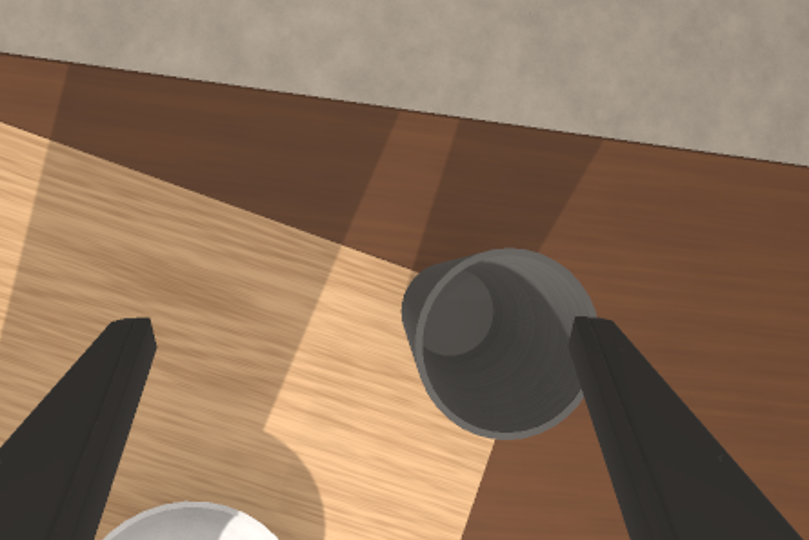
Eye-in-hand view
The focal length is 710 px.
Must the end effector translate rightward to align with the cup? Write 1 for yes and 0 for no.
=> 1
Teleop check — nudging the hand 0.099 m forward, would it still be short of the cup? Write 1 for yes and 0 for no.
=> 1
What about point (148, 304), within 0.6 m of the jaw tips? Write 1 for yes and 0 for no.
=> 1
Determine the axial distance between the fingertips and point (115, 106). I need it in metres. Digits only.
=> 0.266
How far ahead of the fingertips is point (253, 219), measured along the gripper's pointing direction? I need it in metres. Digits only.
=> 0.237
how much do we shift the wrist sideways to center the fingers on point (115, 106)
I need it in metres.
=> 0.134 to the left
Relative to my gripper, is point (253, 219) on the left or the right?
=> left
